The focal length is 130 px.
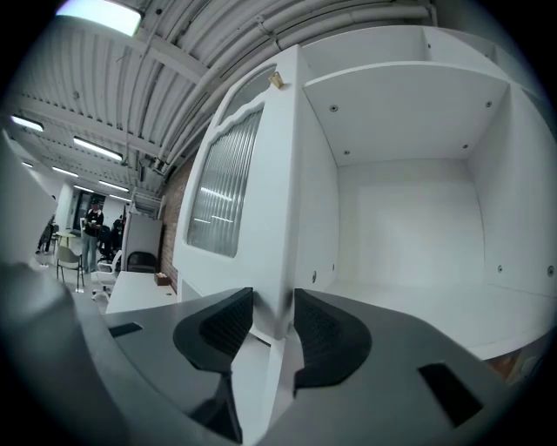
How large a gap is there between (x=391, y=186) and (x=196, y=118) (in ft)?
5.468

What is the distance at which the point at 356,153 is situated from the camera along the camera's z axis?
262 mm

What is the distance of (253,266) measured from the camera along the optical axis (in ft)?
0.418

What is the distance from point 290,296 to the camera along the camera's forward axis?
11.8 cm

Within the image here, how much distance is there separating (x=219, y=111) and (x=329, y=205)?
1.365ft

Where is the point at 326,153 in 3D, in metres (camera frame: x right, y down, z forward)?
(0.088, -0.126, 0.214)

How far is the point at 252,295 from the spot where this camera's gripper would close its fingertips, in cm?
3.0

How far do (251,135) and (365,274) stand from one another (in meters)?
0.351

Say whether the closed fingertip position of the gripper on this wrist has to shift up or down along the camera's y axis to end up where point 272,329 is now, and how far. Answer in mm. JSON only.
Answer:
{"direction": "down", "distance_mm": 39}

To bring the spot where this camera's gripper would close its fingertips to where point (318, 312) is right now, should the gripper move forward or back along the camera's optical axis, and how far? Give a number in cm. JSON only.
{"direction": "back", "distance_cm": 3.4}

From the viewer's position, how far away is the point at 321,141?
19.3cm

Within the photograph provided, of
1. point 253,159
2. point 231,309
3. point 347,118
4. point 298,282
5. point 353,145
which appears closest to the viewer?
point 231,309

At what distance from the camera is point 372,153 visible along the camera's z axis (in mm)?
246

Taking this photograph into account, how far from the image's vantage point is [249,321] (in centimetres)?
9.8

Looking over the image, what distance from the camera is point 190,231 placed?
0.805 feet

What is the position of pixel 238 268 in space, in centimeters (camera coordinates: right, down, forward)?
(-4.2, 4.8, 13.0)

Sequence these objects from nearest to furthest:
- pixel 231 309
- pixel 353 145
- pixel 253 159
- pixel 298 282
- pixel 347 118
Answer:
1. pixel 231 309
2. pixel 298 282
3. pixel 253 159
4. pixel 347 118
5. pixel 353 145

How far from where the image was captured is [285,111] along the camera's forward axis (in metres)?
0.137

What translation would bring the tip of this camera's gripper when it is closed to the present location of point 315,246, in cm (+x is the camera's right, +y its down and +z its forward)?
(5.0, -2.6, 4.3)

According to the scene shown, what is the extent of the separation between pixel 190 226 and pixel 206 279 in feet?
0.500

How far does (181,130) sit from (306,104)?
7.017ft

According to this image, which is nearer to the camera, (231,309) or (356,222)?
(231,309)

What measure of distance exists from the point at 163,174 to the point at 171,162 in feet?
2.365

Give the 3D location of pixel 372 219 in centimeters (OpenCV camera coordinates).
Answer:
(21.5, -0.9, 26.1)

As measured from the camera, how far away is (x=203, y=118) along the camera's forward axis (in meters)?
1.050

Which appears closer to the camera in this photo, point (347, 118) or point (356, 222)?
point (347, 118)

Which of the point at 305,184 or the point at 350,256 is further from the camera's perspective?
the point at 350,256
